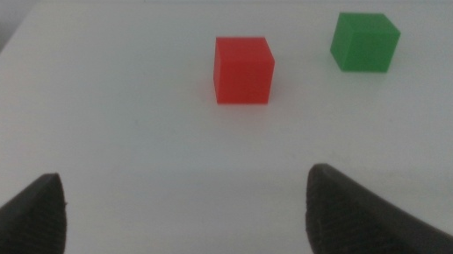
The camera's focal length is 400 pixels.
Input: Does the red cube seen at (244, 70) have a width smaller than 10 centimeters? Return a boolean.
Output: true
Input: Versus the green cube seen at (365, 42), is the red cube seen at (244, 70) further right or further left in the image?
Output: left
